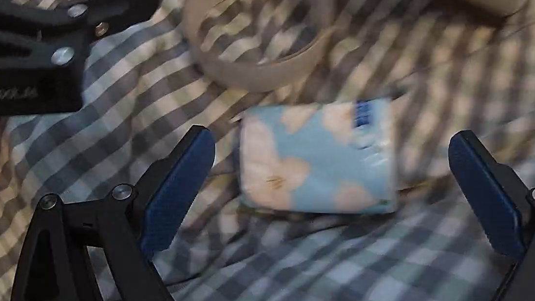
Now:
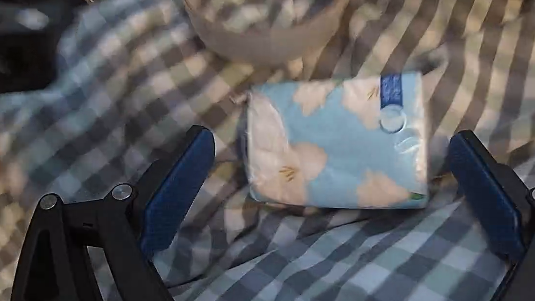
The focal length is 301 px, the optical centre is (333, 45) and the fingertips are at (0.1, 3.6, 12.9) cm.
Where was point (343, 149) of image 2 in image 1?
[323, 162]
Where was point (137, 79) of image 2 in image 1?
[144, 100]
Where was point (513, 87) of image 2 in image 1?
[475, 110]
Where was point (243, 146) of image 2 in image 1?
[237, 159]
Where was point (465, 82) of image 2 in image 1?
[431, 106]
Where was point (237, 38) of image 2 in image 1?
[232, 67]
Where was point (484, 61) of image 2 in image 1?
[449, 87]
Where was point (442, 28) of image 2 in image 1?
[413, 58]
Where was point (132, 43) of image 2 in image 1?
[139, 67]
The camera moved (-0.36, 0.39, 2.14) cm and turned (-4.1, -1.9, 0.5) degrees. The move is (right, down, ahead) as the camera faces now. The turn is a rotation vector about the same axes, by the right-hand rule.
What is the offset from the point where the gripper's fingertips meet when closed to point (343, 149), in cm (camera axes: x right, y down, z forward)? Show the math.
In image 1: (323, 162)
Lens distortion: too large to triangulate
Estimated depth ≈ 10.6 cm
Right of the camera = (x − centre x) × depth ÷ focal length = (343 − 333) × 10.6 ÷ 301 = 0.4 cm
Down from the camera = (y − centre y) × depth ÷ focal length = (149 − 45) × 10.6 ÷ 301 = 3.7 cm
From the fingertips = (right, down, depth) − fingertips = (0.4, 3.7, 10.6) − (0.1, 3.6, 12.9) = (0.3, 0.1, -2.3) cm
Between the fingers? yes
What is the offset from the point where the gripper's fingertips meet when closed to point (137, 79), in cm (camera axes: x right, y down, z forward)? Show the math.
In image 1: (144, 100)
Lens distortion: noticeable, but triangulation still works here
Without the rotation = (144, 100) rotated by (4.1, 1.9, -0.5) degrees = (160, 79)
Disparity in x = 160 − 137 = 23 px
Pixels from centre = 160 − 333 = -173 px
Depth = (focal length × move right − pixels from centre × move ahead) ÷ disparity = (301 × (-0.36) − (-173) × 2.14) ÷ 23 = (-108.36 − (-370.22)) ÷ 23 = 261.86 ÷ 23 = 11.4 cm
Right of the camera ≈ -8.8 cm
Down from the camera ≈ 1.5 cm
From the fingertips = (right, down, depth) − fingertips = (-8.8, 1.5, 11.4) − (0.1, 3.6, 12.9) = (-8.9, -2.1, -1.5) cm
Between the fingers? no
